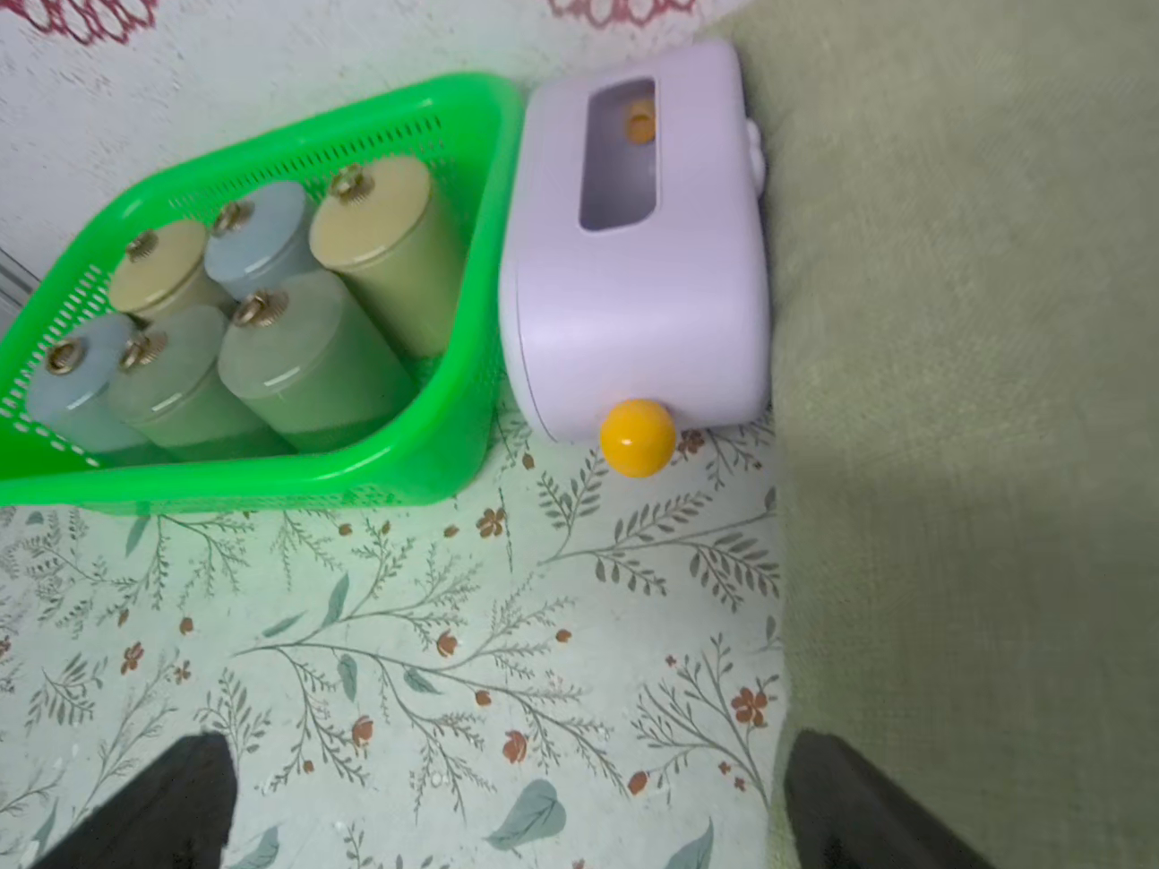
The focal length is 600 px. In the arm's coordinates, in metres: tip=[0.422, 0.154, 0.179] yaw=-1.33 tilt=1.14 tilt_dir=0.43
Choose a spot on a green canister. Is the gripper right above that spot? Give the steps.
Green canister: pixel (172, 399)
Going straight down, the gripper lands at: (678, 852)
Gap right in the image ≈ -0.231 m
Gap up in the image ≈ 0.193 m
Image right, in the arm's axes = (cos(yaw), sin(yaw)) = (cos(-1.33), sin(-1.33)) = (0.238, -0.971)
Image up, in the arm's axes = (-sin(yaw), cos(yaw)) = (0.971, 0.238)
Move = gap right · image right + gap up · image up = -0.231 · (0.238, -0.971) + 0.193 · (0.971, 0.238) = (0.132, 0.270) m
New position = tip + move = (0.422, 0.154) + (0.132, 0.270) = (0.554, 0.424) m
Length of the move = √(0.132² + 0.270²) = 0.301 m
Lined up (within 0.02 m)? 0.301 ≥ 0.02, so no
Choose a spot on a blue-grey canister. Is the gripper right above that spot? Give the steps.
Blue-grey canister: pixel (256, 249)
Going straight down, the gripper lands at: (678, 852)
Gap right in the image ≈ -0.198 m
Gap up in the image ≈ 0.289 m
Image right, in the arm's axes = (cos(yaw), sin(yaw)) = (cos(-1.33), sin(-1.33)) = (0.238, -0.971)
Image up, in the arm's axes = (-sin(yaw), cos(yaw)) = (0.971, 0.238)
Move = gap right · image right + gap up · image up = -0.198 · (0.238, -0.971) + 0.289 · (0.971, 0.238) = (0.233, 0.261) m
New position = tip + move = (0.422, 0.154) + (0.233, 0.261) = (0.655, 0.415) m
Length of the move = √(0.233² + 0.261²) = 0.350 m
Lined up (within 0.02 m)? 0.350 ≥ 0.02, so no
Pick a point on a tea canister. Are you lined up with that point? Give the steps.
Tea canister: pixel (310, 365)
Going straight down, the gripper lands at: (678, 852)
Gap right in the image ≈ -0.138 m
Gap up in the image ≈ 0.187 m
Image right, in the arm's axes = (cos(yaw), sin(yaw)) = (cos(-1.33), sin(-1.33)) = (0.238, -0.971)
Image up, in the arm's axes = (-sin(yaw), cos(yaw)) = (0.971, 0.238)
Move = gap right · image right + gap up · image up = -0.138 · (0.238, -0.971) + 0.187 · (0.971, 0.238) = (0.149, 0.179) m
New position = tip + move = (0.422, 0.154) + (0.149, 0.179) = (0.571, 0.333) m
Length of the move = √(0.149² + 0.179²) = 0.233 m
Lined up (within 0.02 m)? 0.233 ≥ 0.02, so no
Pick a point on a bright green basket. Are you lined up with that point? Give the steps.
Bright green basket: pixel (453, 118)
Going straight down, the gripper lands at: (678, 852)
Gap right in the image ≈ -0.069 m
Gap up in the image ≈ 0.357 m
Image right, in the arm's axes = (cos(yaw), sin(yaw)) = (cos(-1.33), sin(-1.33)) = (0.238, -0.971)
Image up, in the arm's axes = (-sin(yaw), cos(yaw)) = (0.971, 0.238)
Move = gap right · image right + gap up · image up = -0.069 · (0.238, -0.971) + 0.357 · (0.971, 0.238) = (0.330, 0.152) m
New position = tip + move = (0.422, 0.154) + (0.330, 0.152) = (0.752, 0.306) m
Length of the move = √(0.330² + 0.152²) = 0.363 m
Lined up (within 0.02 m)? 0.363 ≥ 0.02, so no
